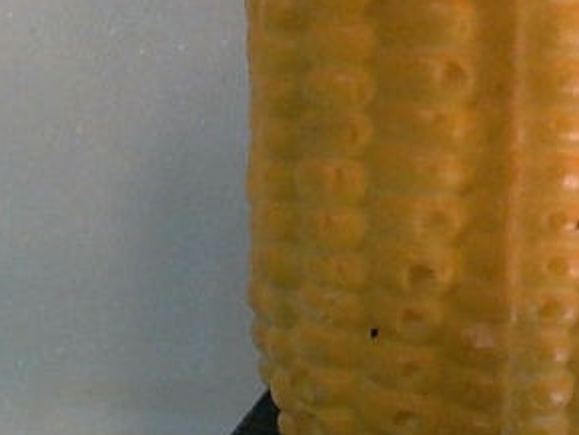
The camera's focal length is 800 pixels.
how far away is point (291, 45) from the camera in this shot
1. 3 inches
2. 2 inches
=> 1. 3 inches
Point (529, 163) from point (67, 399), distance? No need to be exact.
=> 4 inches
For this image, is the corn seen at (495, 121) less than 5 inches away from the camera?
1. No
2. Yes
=> 2. Yes
Checking: how far is point (67, 399) from my camera right now?
1. 2 inches
2. 4 inches
3. 5 inches
=> 3. 5 inches
Report the point-to-point distance between the corn seen at (495, 121) and point (383, 423). No need to be exact.
=> 1 inch
